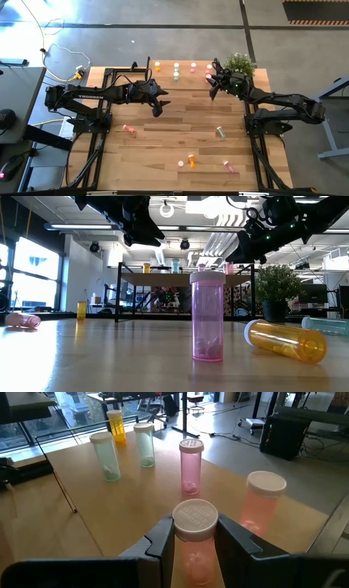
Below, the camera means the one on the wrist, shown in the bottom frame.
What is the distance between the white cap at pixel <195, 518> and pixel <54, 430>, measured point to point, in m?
I'd say 3.746 m.
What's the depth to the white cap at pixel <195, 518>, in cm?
Roughly 9.5 cm from the viewpoint.
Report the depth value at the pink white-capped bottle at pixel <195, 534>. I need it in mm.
I'd estimate 90 mm.
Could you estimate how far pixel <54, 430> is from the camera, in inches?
The camera is 117.9 in from pixel <54, 430>.
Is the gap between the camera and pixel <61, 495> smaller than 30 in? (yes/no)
yes
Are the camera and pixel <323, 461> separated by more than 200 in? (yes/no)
no
